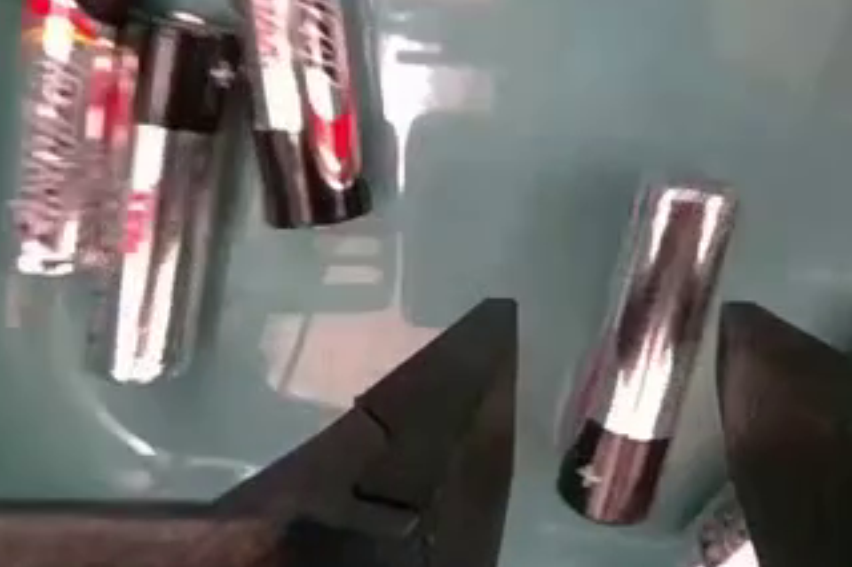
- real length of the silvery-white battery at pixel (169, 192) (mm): 47
